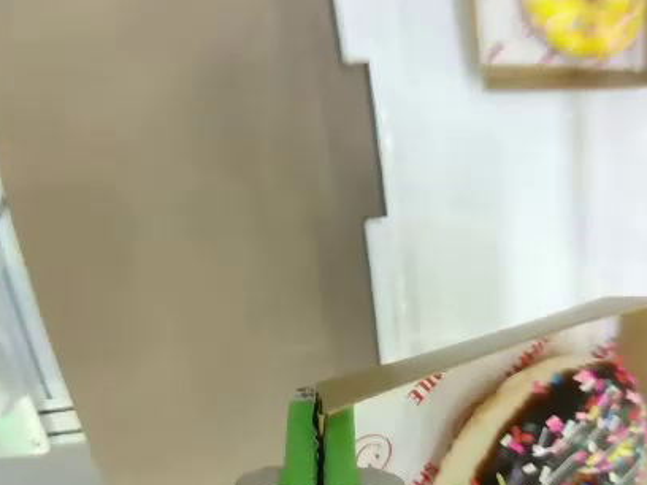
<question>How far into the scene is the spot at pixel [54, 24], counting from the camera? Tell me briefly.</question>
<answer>12.9 inches, roughly.</answer>
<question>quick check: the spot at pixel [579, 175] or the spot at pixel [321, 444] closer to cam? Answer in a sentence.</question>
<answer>I'd say the spot at pixel [321, 444].</answer>
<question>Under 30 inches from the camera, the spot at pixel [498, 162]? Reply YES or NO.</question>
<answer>YES.</answer>
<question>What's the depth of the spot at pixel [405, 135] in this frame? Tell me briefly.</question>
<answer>Depth: 14.4 inches.</answer>
